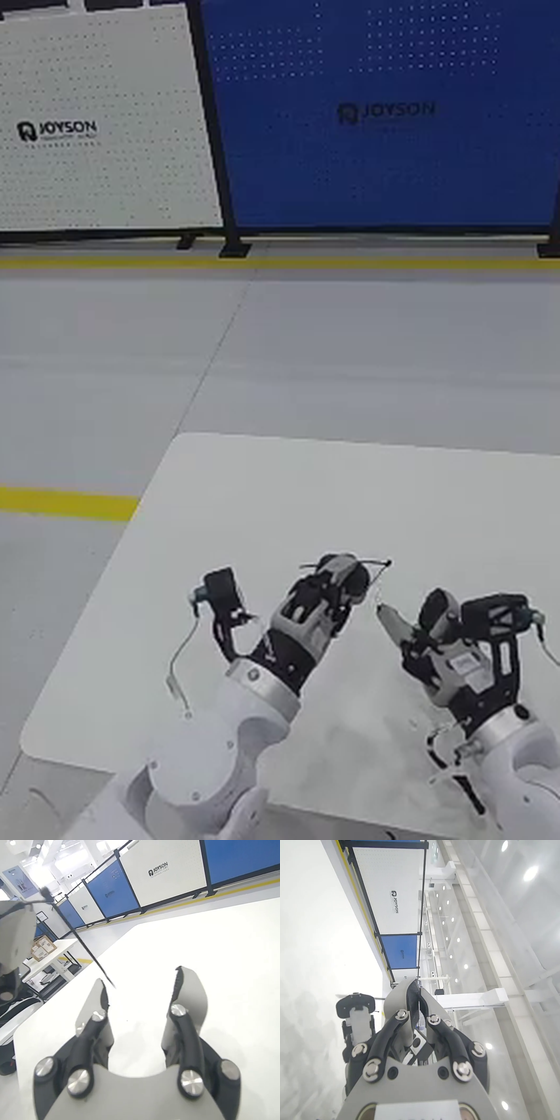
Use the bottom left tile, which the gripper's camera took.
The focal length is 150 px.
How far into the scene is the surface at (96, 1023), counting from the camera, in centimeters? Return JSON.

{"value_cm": 8.1}

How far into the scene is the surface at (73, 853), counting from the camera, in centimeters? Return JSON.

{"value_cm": 395.0}

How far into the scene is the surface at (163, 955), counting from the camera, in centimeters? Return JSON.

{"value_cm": 34.3}

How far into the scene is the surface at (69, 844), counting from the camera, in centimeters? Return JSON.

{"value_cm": 381.4}

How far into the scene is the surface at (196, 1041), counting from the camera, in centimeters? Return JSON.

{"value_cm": 6.7}

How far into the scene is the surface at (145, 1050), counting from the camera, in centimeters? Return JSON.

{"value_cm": 20.5}

